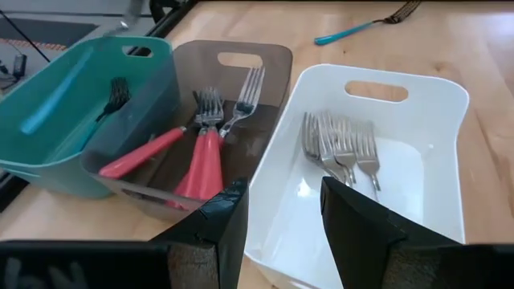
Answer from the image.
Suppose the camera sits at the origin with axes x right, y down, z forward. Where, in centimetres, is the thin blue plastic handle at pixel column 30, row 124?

[-26.1, -2.6, 29.6]

